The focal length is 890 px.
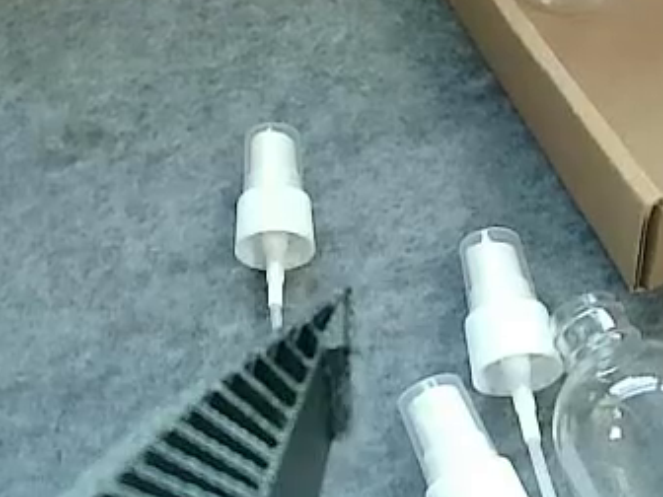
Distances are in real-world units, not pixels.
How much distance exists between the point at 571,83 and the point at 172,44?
0.527 feet

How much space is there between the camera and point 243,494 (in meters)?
0.098

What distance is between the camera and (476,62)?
294 mm

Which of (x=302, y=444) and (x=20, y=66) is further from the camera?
(x=20, y=66)

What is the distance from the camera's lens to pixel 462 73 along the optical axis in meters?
0.293

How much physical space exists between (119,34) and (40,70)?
3.2cm

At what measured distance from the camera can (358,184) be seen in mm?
277

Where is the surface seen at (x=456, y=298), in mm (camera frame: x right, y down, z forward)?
(35, 14, 250)

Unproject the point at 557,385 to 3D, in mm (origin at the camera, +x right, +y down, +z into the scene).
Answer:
(58, 35, 230)

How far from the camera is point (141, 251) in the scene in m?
0.280

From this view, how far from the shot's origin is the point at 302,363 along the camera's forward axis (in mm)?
120

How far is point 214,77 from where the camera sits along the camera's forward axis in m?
0.314

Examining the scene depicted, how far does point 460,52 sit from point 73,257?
0.143 meters

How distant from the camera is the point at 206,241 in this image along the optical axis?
0.277 metres

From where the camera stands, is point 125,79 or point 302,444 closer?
point 302,444

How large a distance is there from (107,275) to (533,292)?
130 millimetres

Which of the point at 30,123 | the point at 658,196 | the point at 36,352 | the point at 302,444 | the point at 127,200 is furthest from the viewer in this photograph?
the point at 30,123

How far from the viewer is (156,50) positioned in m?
0.328

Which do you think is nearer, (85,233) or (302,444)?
(302,444)

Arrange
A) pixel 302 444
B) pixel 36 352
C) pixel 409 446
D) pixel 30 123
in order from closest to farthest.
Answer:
pixel 302 444 < pixel 409 446 < pixel 36 352 < pixel 30 123

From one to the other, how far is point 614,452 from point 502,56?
0.394ft

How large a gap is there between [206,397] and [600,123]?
14.4cm

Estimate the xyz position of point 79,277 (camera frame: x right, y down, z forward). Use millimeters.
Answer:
(-77, 9, 280)
